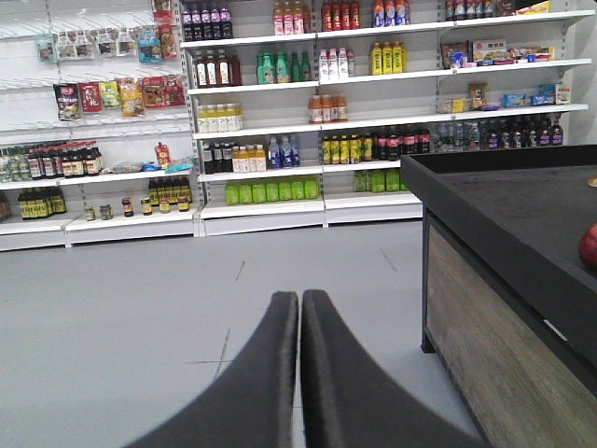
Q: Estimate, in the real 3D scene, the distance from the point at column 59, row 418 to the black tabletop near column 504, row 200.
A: Roughly 5.0 ft.
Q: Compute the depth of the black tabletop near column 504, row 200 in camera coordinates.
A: Roughly 4.1 ft.
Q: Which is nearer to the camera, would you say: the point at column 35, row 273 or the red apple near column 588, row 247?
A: The red apple near column 588, row 247.
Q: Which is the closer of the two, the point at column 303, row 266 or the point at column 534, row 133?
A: The point at column 303, row 266.
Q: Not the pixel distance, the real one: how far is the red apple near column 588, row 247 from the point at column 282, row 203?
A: Roughly 8.7 ft.
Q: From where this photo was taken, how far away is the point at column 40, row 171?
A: Roughly 10.6 ft.
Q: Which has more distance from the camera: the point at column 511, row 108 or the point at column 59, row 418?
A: The point at column 511, row 108.
